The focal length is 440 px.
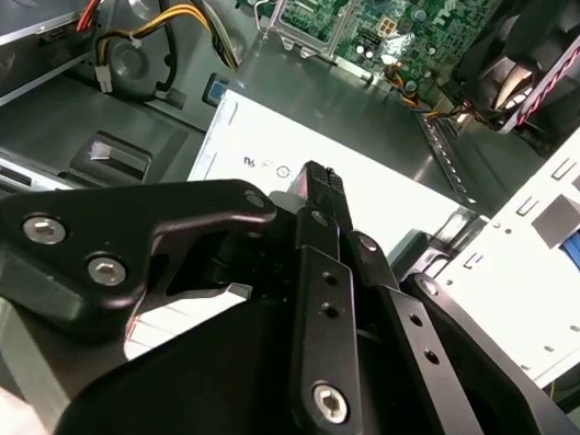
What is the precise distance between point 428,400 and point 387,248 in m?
0.168

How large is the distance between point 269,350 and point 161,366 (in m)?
0.020

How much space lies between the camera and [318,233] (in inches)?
4.57

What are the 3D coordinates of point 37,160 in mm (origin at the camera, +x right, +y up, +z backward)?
(-141, 32, -241)

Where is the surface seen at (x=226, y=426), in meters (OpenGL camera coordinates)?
(-0.009, -0.030, -0.062)

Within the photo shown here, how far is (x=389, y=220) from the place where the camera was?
0.227 m

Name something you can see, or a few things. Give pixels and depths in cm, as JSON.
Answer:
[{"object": "motherboard", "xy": [379, 8], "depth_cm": 29.5}, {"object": "pale holder", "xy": [527, 296], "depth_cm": 46.1}, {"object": "power supply", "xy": [270, 138], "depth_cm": 20.5}]

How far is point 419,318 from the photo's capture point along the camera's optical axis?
95mm

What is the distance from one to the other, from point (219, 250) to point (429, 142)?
8.25 inches

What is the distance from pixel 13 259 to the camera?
66 mm

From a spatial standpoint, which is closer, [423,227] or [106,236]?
[106,236]

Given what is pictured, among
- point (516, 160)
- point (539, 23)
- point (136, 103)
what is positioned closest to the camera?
point (539, 23)

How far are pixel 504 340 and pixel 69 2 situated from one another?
53.3 centimetres

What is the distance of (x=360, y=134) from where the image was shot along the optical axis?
0.230 meters

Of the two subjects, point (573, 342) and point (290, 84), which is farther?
point (573, 342)

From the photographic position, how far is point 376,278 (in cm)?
11.1

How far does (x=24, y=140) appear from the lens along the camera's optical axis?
0.821ft

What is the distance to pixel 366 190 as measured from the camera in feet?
0.714
